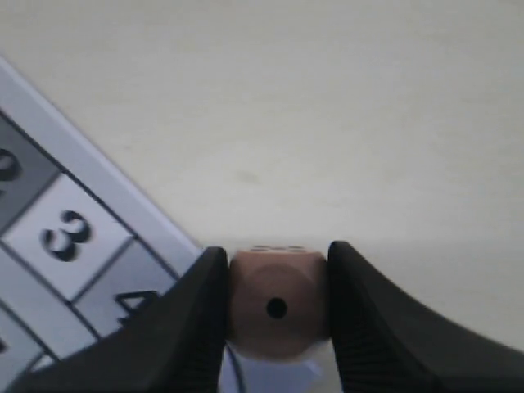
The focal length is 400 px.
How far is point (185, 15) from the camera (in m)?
0.210
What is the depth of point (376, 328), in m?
0.071
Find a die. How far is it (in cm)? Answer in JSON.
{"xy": [277, 318], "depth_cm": 10.3}
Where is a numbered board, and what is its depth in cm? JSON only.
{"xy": [90, 253], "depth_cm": 19.3}
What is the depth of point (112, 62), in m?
0.205
